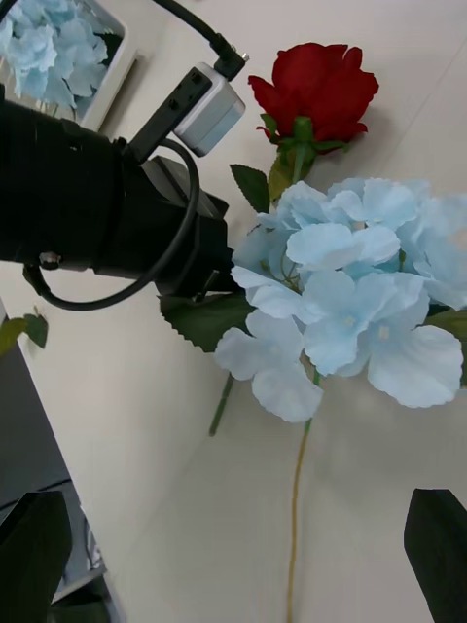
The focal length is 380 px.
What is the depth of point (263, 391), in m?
0.200
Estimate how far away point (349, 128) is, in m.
0.277
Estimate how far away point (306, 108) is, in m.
0.263
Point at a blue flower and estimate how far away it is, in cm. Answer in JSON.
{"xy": [272, 357], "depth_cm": 19.7}
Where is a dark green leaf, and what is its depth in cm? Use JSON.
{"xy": [253, 185], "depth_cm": 29.0}
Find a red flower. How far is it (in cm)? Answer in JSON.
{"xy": [335, 90], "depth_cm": 25.6}
